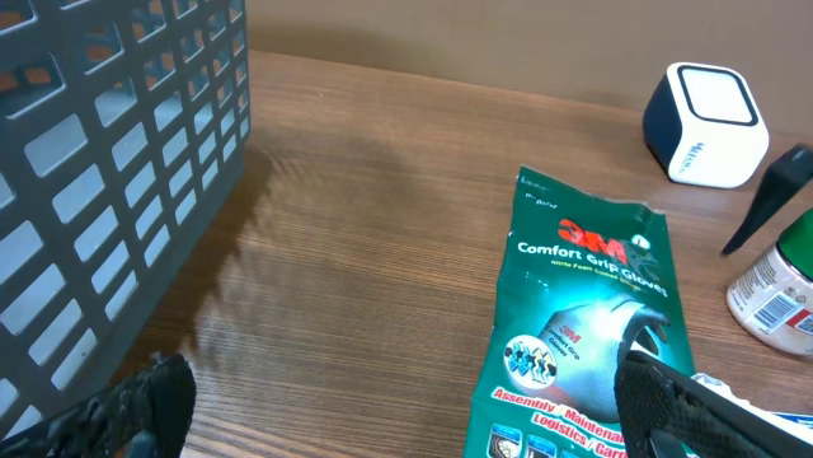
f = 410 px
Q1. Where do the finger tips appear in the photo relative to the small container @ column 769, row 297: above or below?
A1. below

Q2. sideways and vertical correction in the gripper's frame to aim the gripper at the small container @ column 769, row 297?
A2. 24.5 cm to the right, 8.9 cm down

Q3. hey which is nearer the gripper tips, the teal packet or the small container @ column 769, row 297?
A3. the teal packet

